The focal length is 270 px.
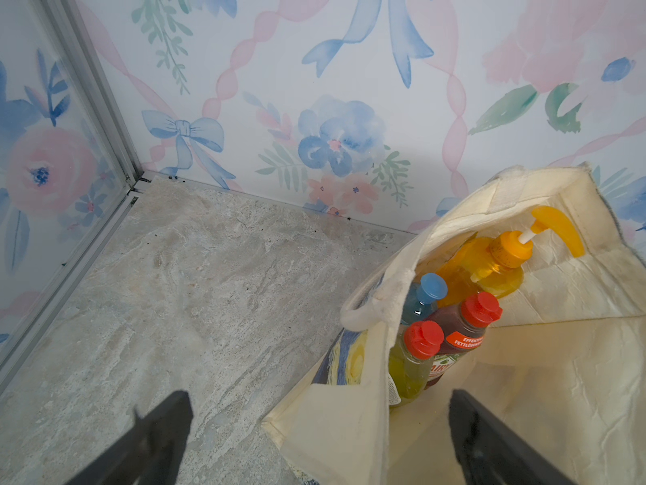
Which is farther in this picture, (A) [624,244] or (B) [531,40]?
(B) [531,40]

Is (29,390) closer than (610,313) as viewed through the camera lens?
No

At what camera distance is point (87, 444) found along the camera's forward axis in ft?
0.994

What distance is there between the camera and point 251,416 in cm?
34.8

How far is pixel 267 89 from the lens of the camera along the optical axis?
422 mm

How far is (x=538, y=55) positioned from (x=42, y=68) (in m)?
0.656

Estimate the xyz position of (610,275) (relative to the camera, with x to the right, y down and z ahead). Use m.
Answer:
(0.268, 0.029, 0.254)

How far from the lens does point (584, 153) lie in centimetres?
43.9

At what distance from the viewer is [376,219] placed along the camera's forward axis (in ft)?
1.940

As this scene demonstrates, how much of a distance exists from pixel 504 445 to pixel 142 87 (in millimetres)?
575

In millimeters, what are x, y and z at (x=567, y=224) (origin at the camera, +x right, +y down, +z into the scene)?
(227, -15, 254)

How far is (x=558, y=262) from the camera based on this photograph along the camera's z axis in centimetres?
29.2

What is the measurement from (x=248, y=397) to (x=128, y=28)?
0.501 m

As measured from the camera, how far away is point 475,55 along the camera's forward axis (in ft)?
1.196

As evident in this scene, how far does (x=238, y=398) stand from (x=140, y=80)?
1.553 feet

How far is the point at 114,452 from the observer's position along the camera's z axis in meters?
0.066

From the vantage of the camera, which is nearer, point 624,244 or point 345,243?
point 624,244

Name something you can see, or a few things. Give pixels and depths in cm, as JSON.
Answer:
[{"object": "big orange pump bottle", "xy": [484, 260], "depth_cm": 31.3}, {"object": "cream shopping bag", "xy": [569, 378], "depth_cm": 28.5}]
